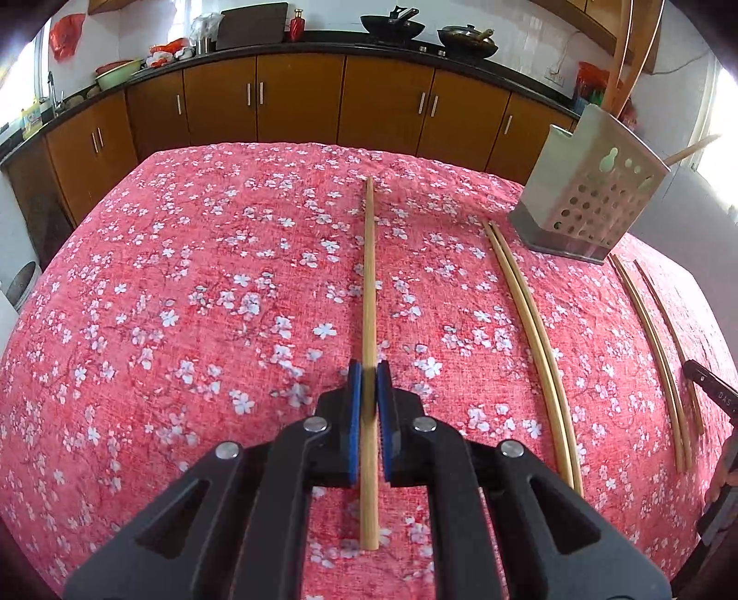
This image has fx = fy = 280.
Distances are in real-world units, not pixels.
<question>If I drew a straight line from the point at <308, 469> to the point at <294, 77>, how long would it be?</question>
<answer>1.316 m</answer>
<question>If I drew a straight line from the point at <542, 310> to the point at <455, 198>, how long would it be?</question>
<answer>0.135 m</answer>
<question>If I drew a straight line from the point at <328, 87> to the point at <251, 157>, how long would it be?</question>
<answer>1.016 m</answer>
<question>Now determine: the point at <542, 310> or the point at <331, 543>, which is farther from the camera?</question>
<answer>The point at <542, 310></answer>
